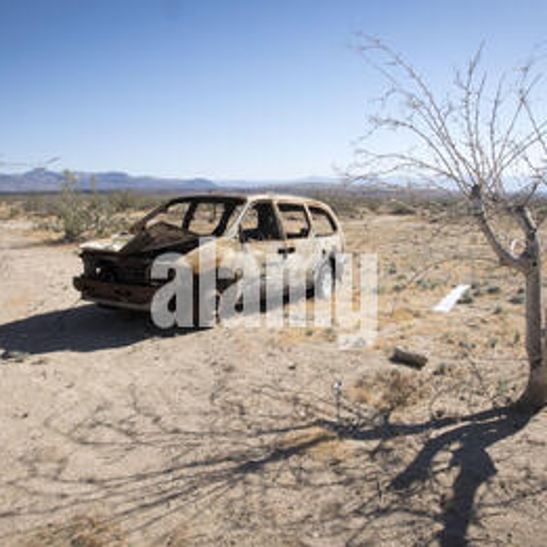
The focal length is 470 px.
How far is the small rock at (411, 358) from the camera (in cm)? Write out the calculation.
Edge pixels: (391, 353), (427, 364)
Real size ≈ 41.4 cm
Apparent size = √((427 - 391)² + (364 - 353)²) = 38 px
Depth = focal length × real size / apparent size = 470 × 41.4 / 38 = 512.1 cm
